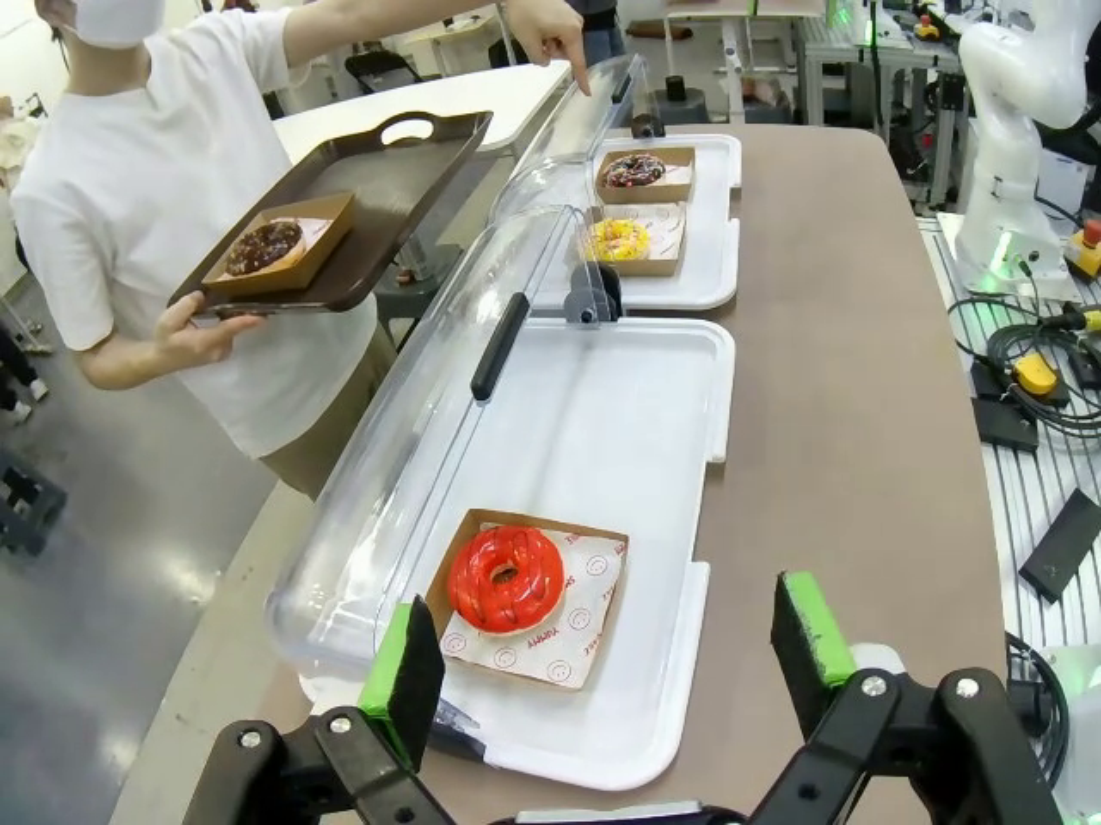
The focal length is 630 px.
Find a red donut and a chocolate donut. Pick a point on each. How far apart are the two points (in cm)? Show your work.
Red donut: pixel (506, 580), depth: about 47.4 cm
Chocolate donut: pixel (269, 241), depth: about 56.9 cm
Offset across the image: about 39.2 cm
Depth offset = 56.9 - 47.4 = 9.5 cm
Total distance = sqrt(offset across the image^2 + depth offset^2) = sqrt(39.2^2 + 9.5^2) = 40.3 cm
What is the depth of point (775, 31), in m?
2.507
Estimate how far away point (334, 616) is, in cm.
33.2
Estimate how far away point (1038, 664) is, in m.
0.440
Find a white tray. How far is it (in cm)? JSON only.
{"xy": [613, 411], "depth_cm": 60.4}
